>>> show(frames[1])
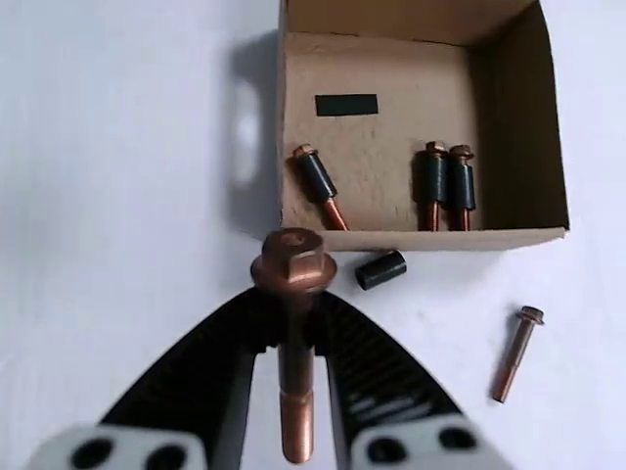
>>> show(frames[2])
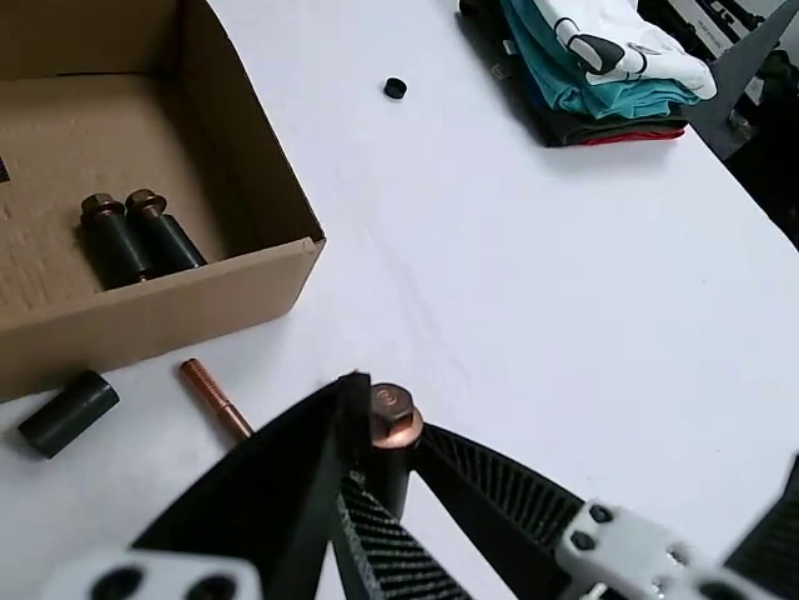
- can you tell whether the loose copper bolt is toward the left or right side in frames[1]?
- right
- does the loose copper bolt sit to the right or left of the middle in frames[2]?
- left
